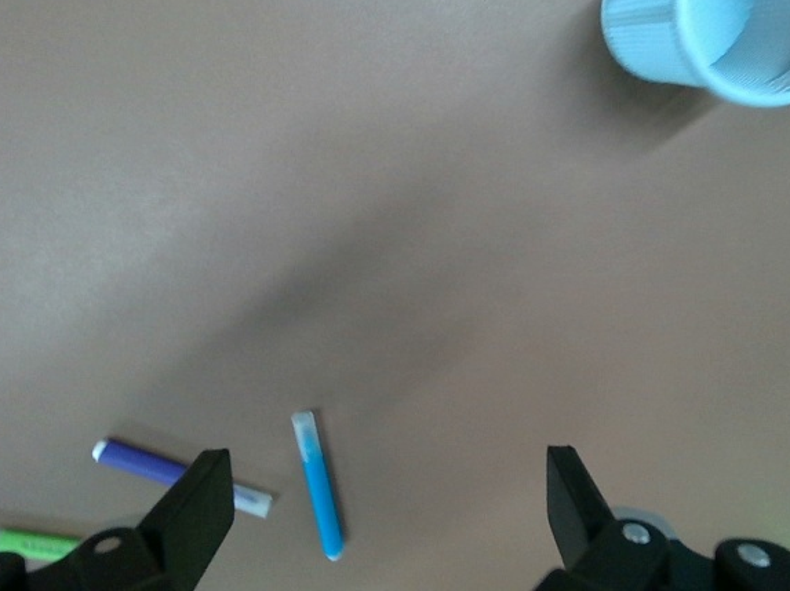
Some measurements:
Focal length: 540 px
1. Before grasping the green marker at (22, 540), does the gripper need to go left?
yes
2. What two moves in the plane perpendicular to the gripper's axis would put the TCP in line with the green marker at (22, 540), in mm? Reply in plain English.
The sideways and vertical offset from the gripper's axis to the green marker at (22, 540) is 304 millimeters left and 188 millimeters down.
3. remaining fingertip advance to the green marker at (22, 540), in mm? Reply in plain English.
Depth-wise, along the approach, the green marker at (22, 540) lies in front of the fingers by 237 millimeters.
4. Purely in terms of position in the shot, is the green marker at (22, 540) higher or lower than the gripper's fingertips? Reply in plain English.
The green marker at (22, 540) is lower in the shot.
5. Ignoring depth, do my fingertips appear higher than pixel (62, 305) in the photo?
No.
